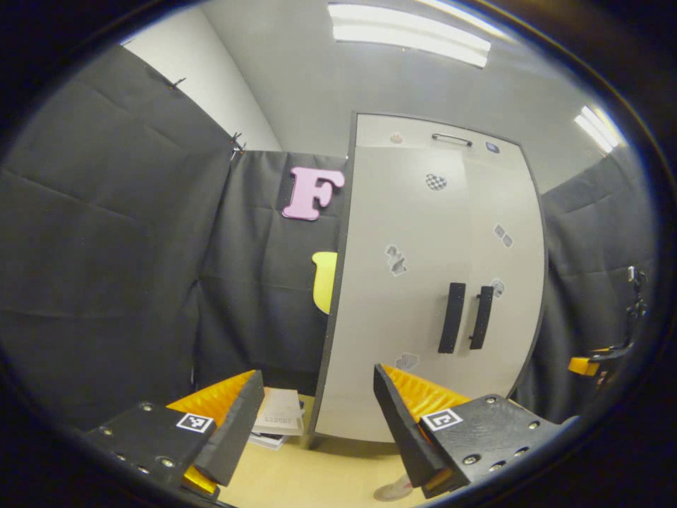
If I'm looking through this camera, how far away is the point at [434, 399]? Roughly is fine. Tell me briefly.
Around 3 inches.
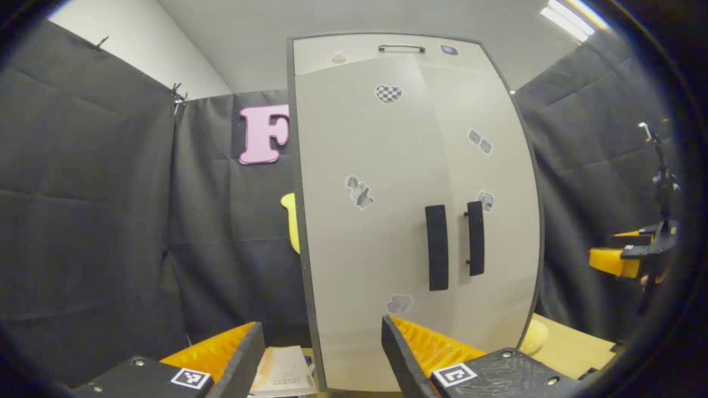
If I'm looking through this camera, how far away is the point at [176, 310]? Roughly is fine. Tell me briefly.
Around 26 inches.
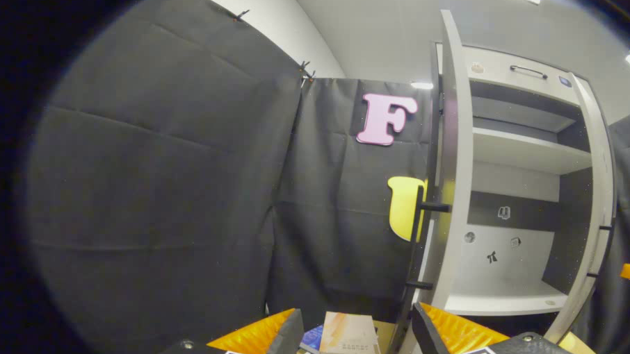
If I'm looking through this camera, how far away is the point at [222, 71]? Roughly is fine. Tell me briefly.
Around 29 inches.
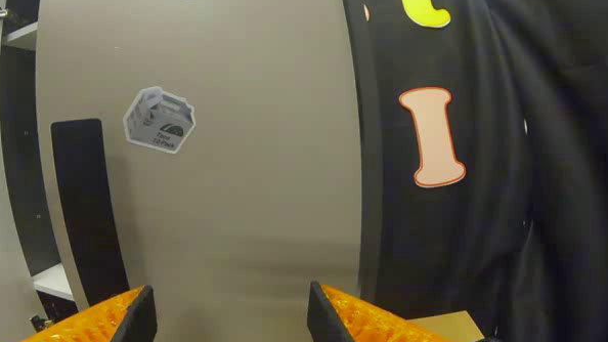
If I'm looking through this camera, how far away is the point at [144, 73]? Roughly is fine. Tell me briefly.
Around 8 inches.
